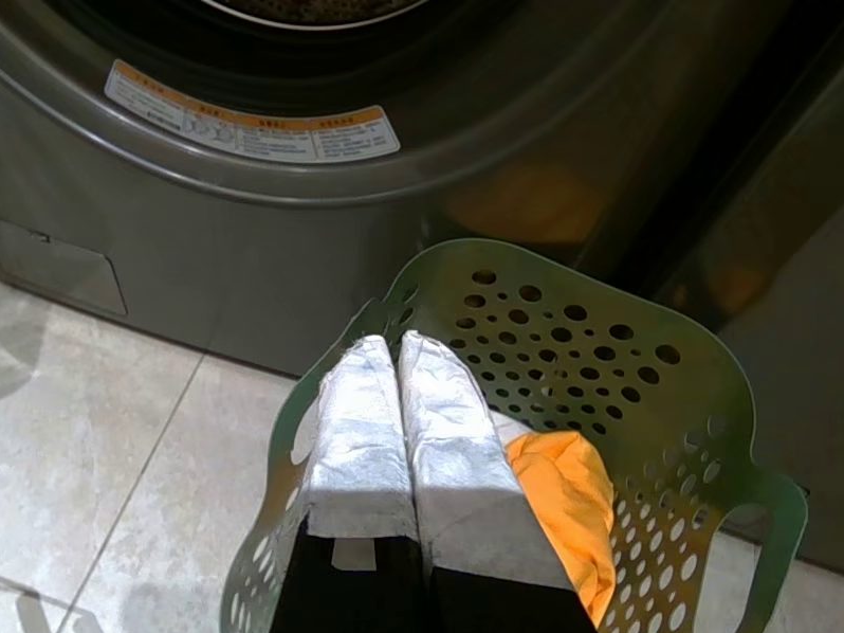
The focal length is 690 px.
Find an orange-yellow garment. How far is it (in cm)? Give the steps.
Position in the image: (554, 458)
Endpoints: (541, 434), (615, 581)
Span in pixels = √((615 - 541)² + (581 - 434)²) = 165 px
Real span ≈ 13.9 cm
Distance from the camera = focal length × real span / span in pixels = 690 × 13.9 / 165 = 58.1 cm
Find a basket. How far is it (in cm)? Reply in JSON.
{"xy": [597, 363], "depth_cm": 57.9}
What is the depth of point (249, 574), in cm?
41.6
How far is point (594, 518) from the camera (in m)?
0.575
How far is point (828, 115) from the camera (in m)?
0.374
